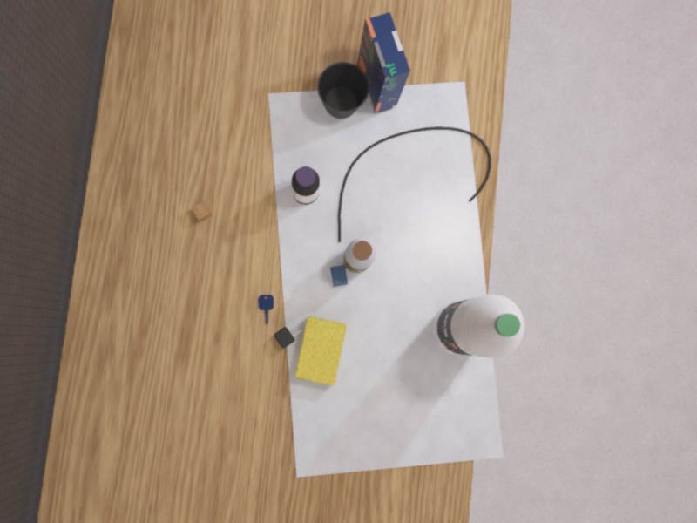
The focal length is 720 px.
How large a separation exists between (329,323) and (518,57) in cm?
120.6

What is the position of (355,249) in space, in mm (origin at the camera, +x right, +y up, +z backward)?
(11, 18, -1098)

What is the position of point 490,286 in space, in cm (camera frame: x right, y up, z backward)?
(38.7, -6.8, -195.9)

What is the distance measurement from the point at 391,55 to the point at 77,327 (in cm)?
67.5

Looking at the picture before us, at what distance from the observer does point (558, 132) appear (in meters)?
2.016

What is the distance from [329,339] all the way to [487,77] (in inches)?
21.44

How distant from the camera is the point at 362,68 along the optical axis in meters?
1.227

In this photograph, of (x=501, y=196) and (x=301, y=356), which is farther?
(x=501, y=196)

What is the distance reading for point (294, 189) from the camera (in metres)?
1.147

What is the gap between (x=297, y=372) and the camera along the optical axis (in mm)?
1169

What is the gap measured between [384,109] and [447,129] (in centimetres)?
11.6

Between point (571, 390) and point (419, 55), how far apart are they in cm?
108.6

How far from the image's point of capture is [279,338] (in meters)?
1.186

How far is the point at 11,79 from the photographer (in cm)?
92.5

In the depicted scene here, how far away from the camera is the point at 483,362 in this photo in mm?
1223

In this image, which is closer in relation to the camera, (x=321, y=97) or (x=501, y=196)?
(x=321, y=97)

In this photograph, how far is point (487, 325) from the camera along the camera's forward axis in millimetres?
949

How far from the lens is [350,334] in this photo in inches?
47.82

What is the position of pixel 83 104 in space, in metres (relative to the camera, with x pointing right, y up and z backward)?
(-0.444, 0.263, -1.201)

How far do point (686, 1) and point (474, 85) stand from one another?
118.8 centimetres
